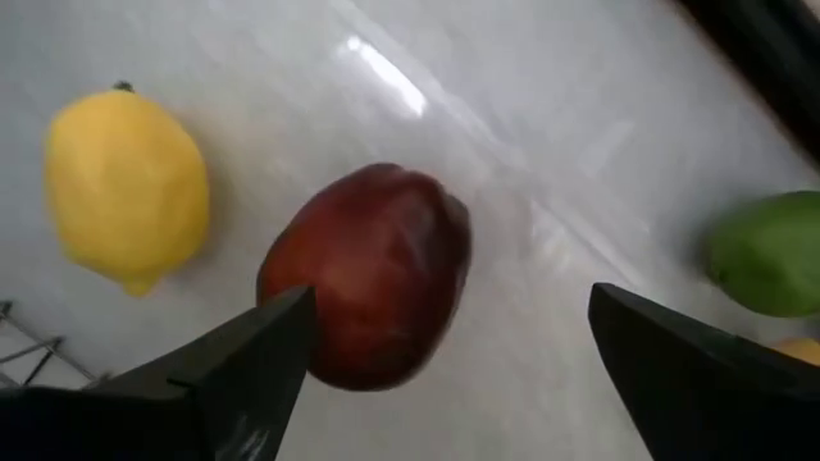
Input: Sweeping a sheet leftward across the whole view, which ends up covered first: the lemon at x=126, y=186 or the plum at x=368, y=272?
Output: the plum
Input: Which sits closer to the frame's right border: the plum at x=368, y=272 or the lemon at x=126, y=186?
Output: the plum
